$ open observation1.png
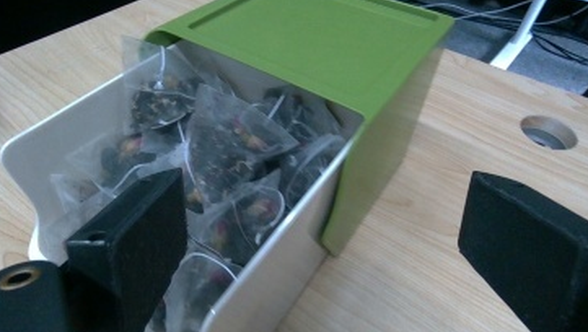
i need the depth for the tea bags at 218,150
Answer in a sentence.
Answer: Its depth is about 0.161 m.
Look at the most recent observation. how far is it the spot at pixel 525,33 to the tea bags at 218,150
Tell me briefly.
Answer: Looks like 1.865 m.
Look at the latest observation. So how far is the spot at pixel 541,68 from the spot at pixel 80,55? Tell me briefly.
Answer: Looks like 1.732 m.
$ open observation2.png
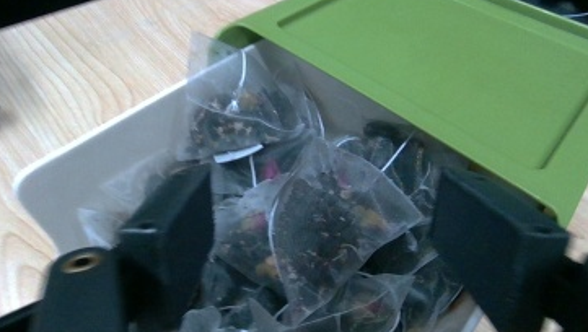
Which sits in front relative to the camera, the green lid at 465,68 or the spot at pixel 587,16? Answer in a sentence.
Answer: The green lid at 465,68 is closest.
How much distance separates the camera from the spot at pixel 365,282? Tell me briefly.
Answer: Somewhere near 0.106 m.
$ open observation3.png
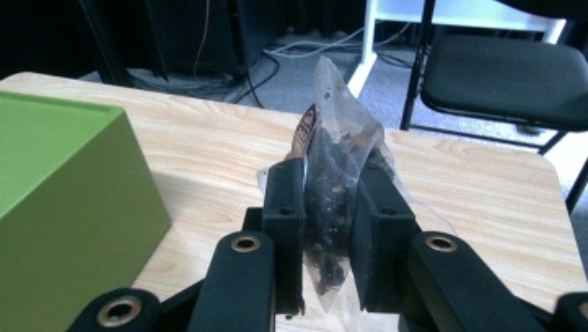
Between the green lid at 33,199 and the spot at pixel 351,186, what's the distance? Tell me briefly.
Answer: Around 0.184 m.
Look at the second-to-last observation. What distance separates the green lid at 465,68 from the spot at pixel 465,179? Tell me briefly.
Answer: Looks like 0.079 m.
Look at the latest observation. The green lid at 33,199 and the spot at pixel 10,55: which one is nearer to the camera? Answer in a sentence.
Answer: The green lid at 33,199 is closer to the camera.
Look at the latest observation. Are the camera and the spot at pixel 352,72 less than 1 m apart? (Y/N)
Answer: N
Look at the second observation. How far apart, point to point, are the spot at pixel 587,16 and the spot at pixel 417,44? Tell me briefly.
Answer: Approximately 2.050 m.
